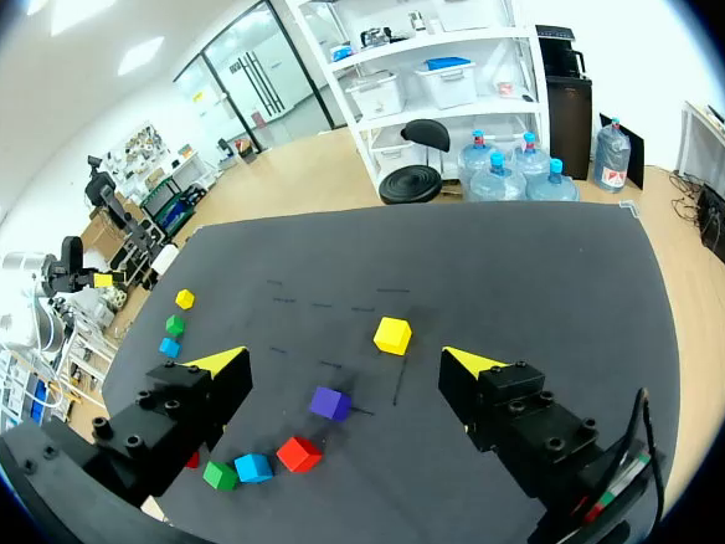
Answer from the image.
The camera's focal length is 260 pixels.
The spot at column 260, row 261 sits 20 in from the camera.
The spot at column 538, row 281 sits 11 in from the camera.
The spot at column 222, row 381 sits 3 in from the camera.
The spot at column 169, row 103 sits 118 in from the camera.
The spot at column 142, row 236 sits 76 in from the camera.
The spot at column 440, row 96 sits 42 in from the camera.
